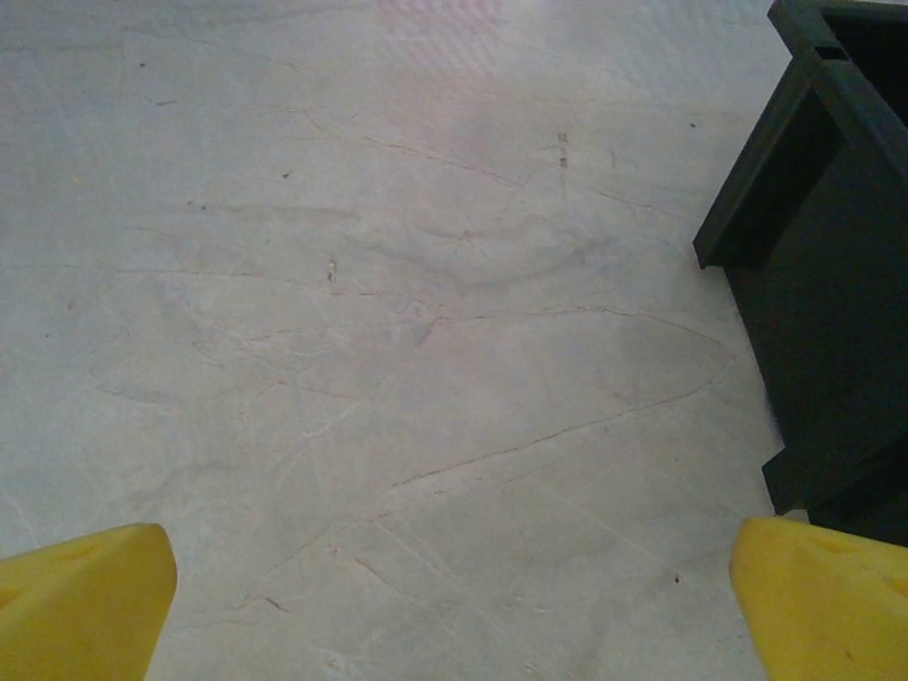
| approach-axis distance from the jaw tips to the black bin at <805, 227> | 3.3 inches |
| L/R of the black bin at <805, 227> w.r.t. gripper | right |
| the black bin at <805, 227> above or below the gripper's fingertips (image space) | above |
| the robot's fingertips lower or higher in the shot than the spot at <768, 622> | higher |
